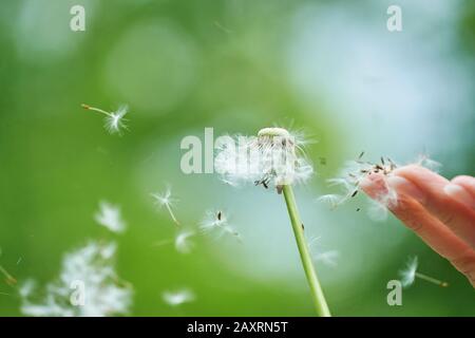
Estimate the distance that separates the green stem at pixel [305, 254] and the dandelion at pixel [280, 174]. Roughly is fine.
approx. 59 millimeters
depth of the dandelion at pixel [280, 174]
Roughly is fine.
approx. 394 millimeters
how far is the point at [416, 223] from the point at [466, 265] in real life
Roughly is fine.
approx. 45 millimeters
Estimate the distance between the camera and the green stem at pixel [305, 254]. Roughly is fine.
approx. 341 millimeters
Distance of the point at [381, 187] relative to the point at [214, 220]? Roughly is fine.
approx. 142 millimeters
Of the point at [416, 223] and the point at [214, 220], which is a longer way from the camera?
the point at [214, 220]
